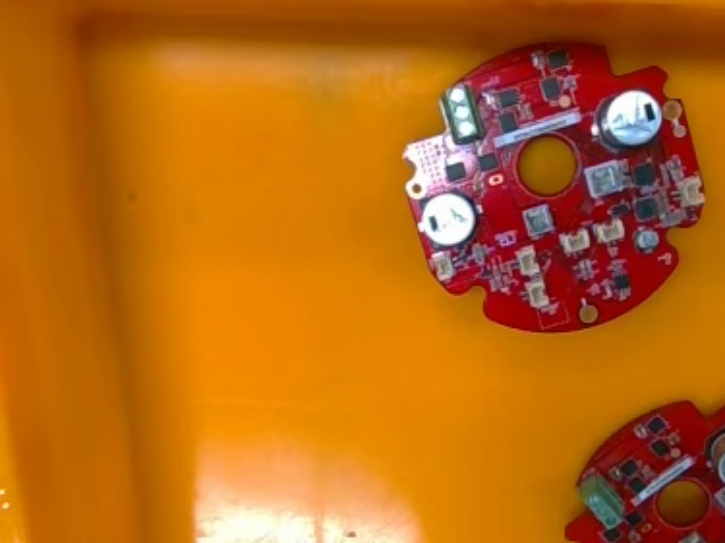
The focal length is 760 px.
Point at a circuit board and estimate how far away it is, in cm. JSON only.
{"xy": [637, 165], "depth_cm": 23.9}
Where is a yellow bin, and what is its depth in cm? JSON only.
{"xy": [231, 362], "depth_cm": 27.6}
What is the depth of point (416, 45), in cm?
23.8
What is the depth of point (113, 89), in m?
0.244
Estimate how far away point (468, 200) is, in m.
0.236
